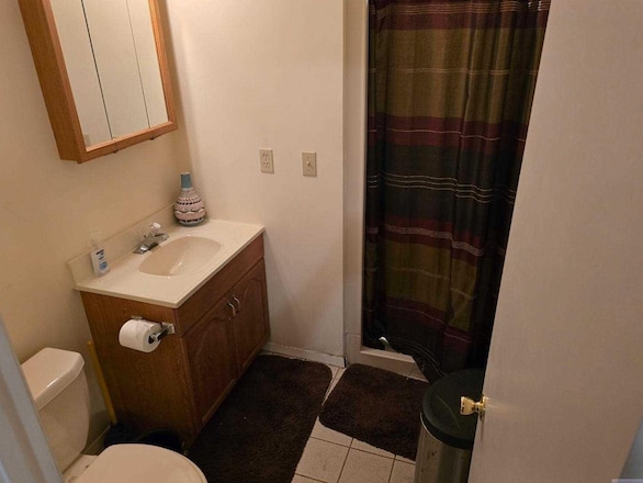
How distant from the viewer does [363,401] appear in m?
2.18

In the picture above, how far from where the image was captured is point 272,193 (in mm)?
2155

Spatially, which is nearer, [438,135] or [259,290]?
[438,135]

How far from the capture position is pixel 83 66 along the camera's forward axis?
157cm

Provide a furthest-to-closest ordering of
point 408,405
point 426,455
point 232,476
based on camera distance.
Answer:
1. point 408,405
2. point 232,476
3. point 426,455

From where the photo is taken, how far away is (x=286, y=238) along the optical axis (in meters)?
2.23

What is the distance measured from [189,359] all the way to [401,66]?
144cm

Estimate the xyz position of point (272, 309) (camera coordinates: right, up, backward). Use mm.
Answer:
(-266, -368, -2439)

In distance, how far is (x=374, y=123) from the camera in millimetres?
1934

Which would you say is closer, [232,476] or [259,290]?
[232,476]

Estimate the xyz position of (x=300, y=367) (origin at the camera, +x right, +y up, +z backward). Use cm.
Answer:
(-12, -68, -241)

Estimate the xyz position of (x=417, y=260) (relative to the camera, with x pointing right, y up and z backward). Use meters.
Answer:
(0.46, -0.09, -2.15)

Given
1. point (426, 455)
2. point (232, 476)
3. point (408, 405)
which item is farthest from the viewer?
point (408, 405)

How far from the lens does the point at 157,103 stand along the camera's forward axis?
1.95 meters

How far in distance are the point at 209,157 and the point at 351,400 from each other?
1.37 m

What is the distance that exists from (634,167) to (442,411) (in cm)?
124

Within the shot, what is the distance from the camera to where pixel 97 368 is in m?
1.85

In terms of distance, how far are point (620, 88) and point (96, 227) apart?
5.97 ft

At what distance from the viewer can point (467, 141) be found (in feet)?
5.91

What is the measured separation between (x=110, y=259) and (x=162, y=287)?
342 millimetres

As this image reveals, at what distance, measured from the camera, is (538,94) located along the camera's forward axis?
0.78 metres

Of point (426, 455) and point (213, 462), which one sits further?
point (213, 462)

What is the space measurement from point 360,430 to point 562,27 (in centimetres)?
181
